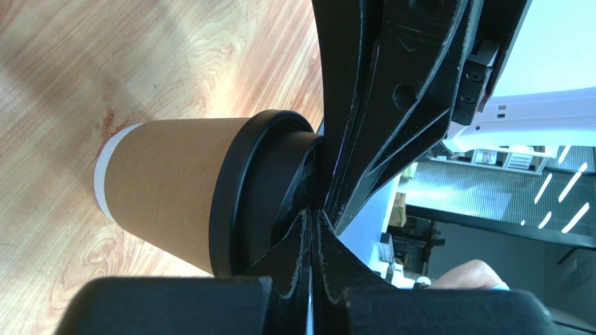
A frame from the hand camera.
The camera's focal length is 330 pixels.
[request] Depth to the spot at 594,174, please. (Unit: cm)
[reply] 376.8 cm.
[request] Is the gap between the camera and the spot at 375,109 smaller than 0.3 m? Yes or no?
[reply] Yes.
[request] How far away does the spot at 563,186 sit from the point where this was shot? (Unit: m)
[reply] 3.847 m.
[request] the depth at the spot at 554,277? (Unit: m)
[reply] 3.660 m.
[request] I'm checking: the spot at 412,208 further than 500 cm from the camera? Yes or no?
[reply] No.
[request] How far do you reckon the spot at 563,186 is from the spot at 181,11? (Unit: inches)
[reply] 194.5 in.
